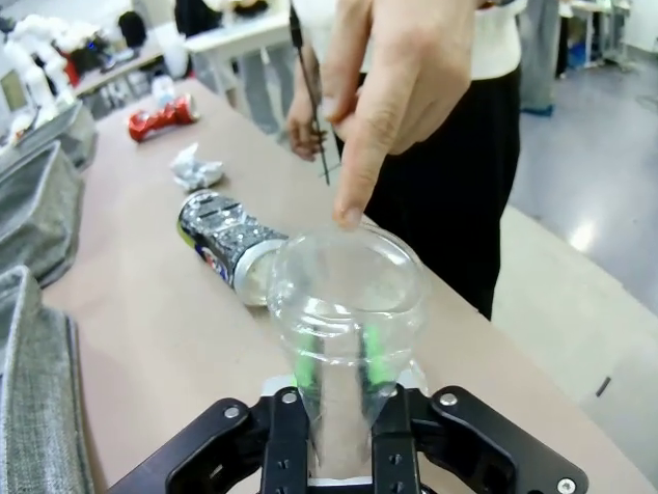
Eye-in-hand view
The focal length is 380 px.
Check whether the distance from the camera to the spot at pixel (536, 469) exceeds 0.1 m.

nope

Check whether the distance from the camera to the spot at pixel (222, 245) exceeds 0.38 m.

nope

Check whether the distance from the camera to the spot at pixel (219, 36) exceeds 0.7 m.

yep

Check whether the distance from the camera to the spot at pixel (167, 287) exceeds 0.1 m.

yep

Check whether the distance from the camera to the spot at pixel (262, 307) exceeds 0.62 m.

nope

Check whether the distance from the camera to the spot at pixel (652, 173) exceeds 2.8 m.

nope

